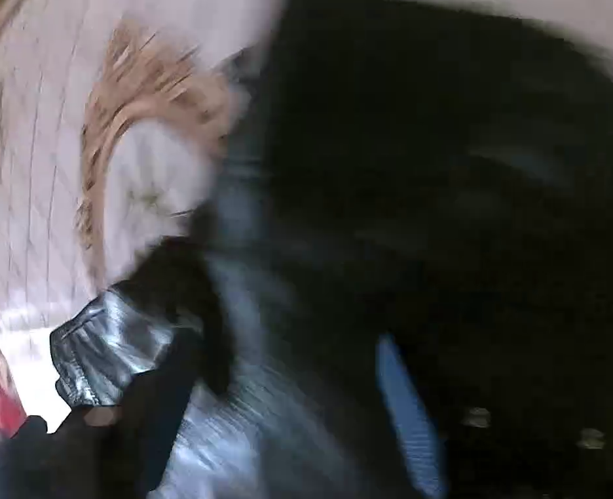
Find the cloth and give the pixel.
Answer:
(109, 346)

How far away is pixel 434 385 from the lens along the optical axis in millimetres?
119

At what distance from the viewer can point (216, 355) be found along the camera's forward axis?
175mm

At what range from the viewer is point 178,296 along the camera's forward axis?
189mm

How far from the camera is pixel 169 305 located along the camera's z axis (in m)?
0.193

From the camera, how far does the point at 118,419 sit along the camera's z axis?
4.39 inches

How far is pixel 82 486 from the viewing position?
79 mm

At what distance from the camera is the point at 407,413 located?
0.384ft

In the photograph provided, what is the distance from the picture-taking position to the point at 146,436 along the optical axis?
0.112 m
